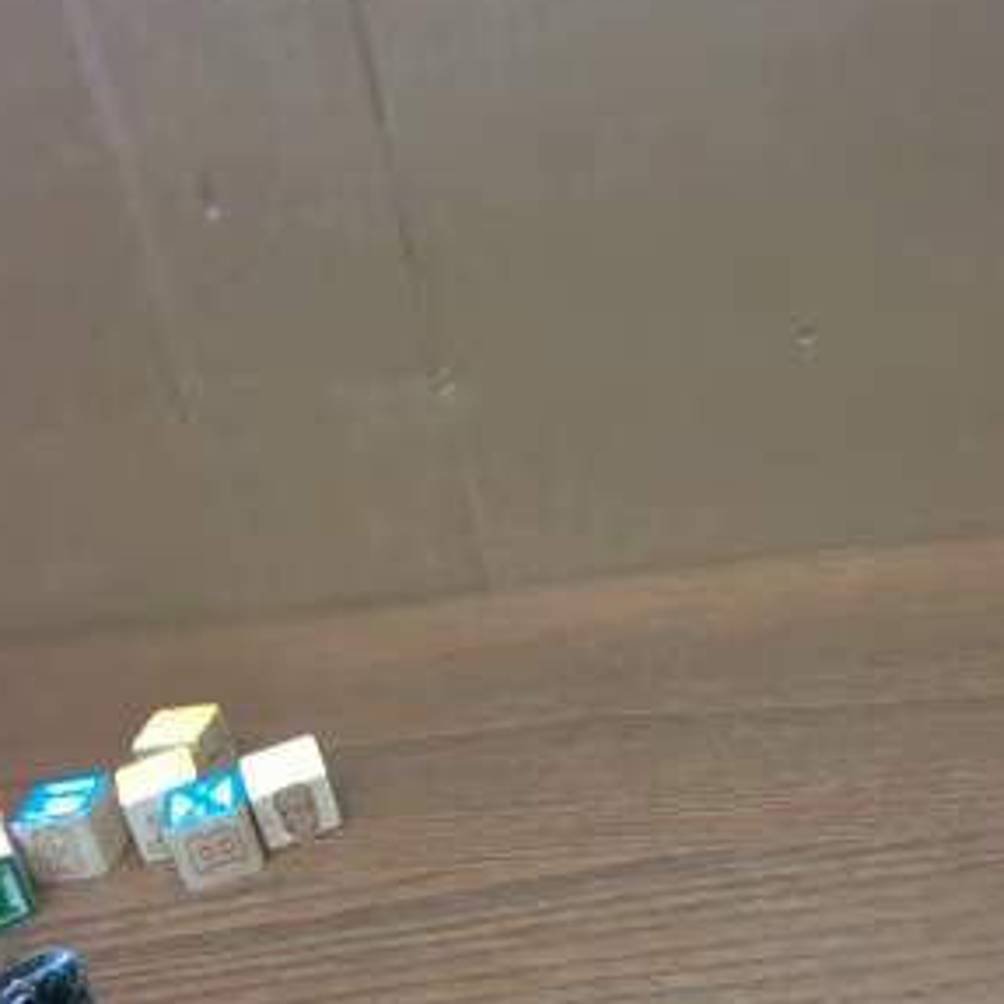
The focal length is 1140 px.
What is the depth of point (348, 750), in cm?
51.8
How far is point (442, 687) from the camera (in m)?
0.557
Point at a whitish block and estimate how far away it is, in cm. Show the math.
Pixel: (71, 830)
Edge pixels: (57, 777), (82, 879)
Span in the image = sqrt((82 - 57)**2 + (879 - 777)**2) = 105 px
Physical span ~ 4.2 cm
Depth = focal length * physical span / span in the image = 1140 * 4.2 / 105 = 45.6 cm
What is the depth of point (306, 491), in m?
0.639
